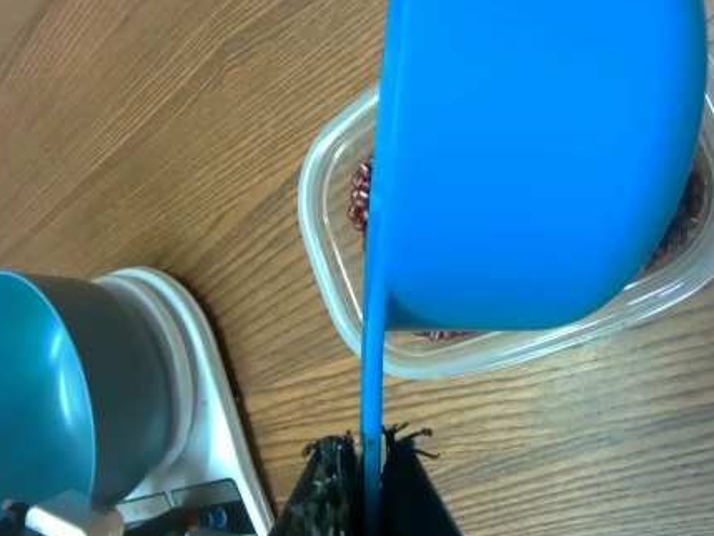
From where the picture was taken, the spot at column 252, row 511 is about 344 mm away.
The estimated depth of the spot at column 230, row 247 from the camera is 365 mm.
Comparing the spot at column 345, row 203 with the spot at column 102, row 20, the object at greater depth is the spot at column 102, row 20.
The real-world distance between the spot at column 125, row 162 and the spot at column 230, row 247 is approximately 129 mm.
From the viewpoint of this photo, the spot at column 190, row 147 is 382 mm away.
